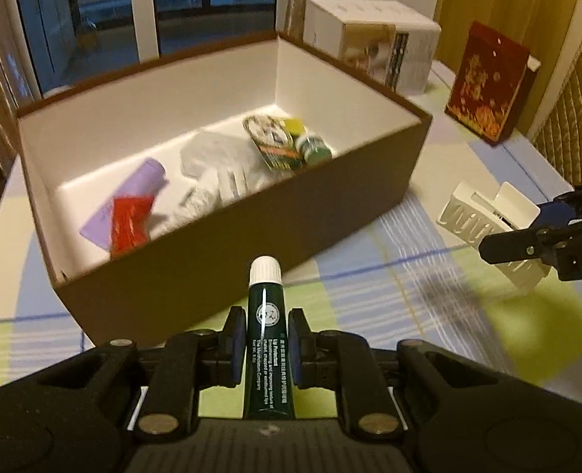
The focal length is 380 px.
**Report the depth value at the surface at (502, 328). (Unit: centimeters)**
Approx. 31.8 cm

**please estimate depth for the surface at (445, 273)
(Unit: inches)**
Approx. 14.1 in

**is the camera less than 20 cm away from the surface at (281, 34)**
No

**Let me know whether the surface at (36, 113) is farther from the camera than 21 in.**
No

